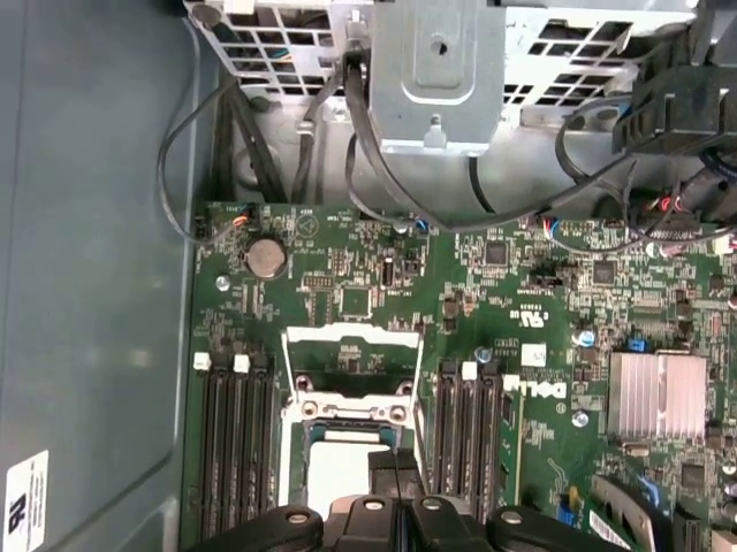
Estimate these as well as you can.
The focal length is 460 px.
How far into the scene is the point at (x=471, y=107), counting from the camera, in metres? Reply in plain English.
In camera coordinates, the point at (x=471, y=107) has a depth of 0.165 metres.
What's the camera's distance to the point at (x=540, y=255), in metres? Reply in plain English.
The distance from the camera to the point at (x=540, y=255) is 0.245 metres.
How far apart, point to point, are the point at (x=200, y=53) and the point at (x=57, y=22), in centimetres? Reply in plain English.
The straight-line distance between the point at (x=200, y=53) and the point at (x=57, y=22) is 10.7 centimetres.
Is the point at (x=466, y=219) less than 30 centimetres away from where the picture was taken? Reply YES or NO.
YES
